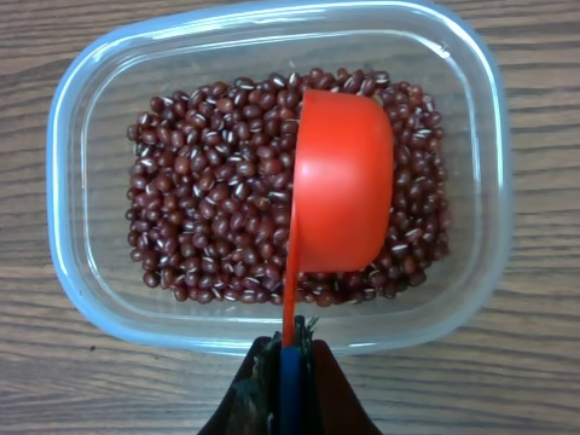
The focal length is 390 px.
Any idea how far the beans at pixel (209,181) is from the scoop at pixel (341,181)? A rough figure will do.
7 centimeters
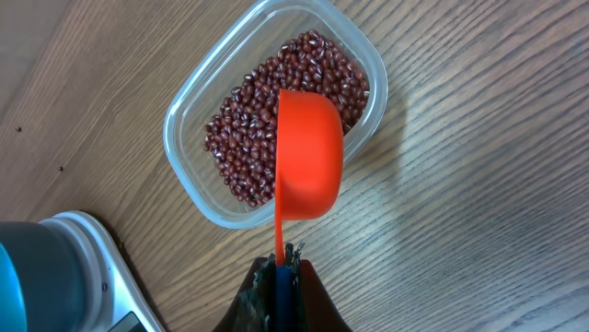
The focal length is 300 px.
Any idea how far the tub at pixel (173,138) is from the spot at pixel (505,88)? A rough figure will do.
24 centimeters
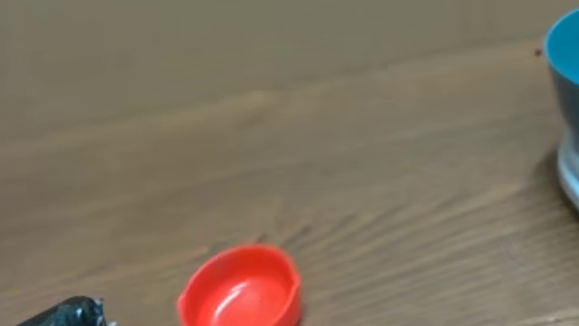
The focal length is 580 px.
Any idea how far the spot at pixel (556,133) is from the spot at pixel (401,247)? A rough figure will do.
17 centimeters
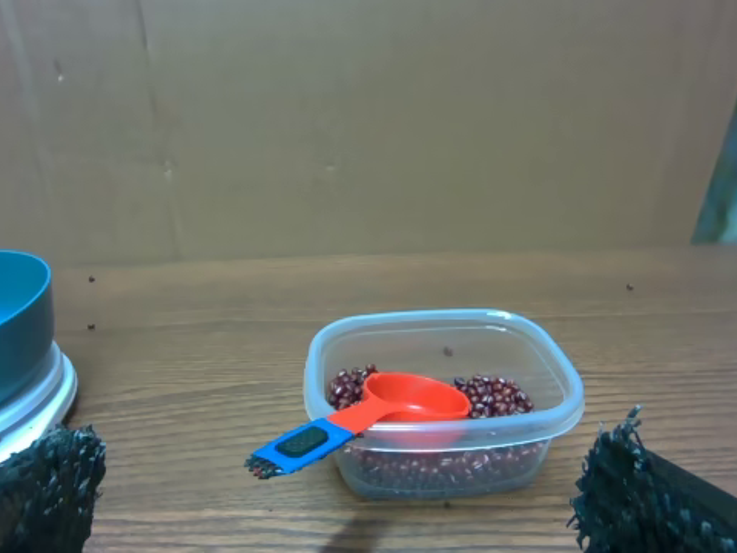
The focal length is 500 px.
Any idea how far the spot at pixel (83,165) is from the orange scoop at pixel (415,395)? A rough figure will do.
48 centimeters
